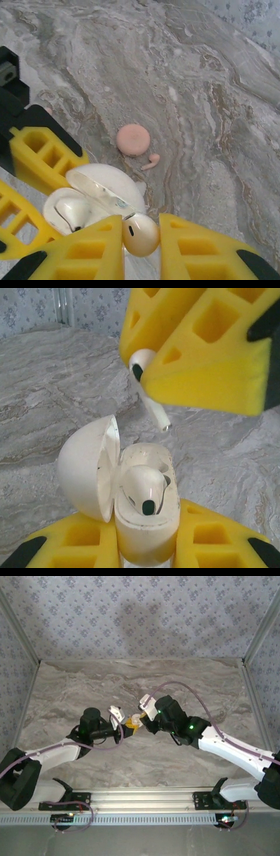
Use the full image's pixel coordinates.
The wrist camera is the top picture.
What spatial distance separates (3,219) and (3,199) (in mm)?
11

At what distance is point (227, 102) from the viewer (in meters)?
0.404

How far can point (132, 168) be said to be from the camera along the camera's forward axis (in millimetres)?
324

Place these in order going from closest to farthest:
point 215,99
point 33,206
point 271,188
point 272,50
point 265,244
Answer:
point 33,206, point 265,244, point 271,188, point 215,99, point 272,50

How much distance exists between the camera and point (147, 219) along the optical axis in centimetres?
8.7

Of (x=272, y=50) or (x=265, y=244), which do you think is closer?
(x=265, y=244)

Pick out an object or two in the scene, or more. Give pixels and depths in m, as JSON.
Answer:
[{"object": "pink round disc", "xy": [133, 139], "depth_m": 0.323}, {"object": "small pink earbud", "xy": [154, 158], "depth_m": 0.324}, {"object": "marble table", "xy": [231, 116], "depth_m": 0.389}]

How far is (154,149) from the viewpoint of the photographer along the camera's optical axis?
343 millimetres

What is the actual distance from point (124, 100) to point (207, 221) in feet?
0.732

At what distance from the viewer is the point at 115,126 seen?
355 millimetres

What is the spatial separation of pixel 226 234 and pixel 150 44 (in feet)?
1.201

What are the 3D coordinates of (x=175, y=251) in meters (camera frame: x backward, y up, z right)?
(-0.063, -0.031, 0.010)

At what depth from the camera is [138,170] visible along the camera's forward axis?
0.324 metres

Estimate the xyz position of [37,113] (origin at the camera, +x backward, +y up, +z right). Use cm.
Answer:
(-12.0, 1.4, -5.5)

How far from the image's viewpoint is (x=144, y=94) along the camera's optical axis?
0.392m

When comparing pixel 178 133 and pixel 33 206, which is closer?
pixel 33 206

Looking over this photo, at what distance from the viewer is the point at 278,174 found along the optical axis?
344 millimetres

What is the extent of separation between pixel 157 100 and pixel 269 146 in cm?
19.9
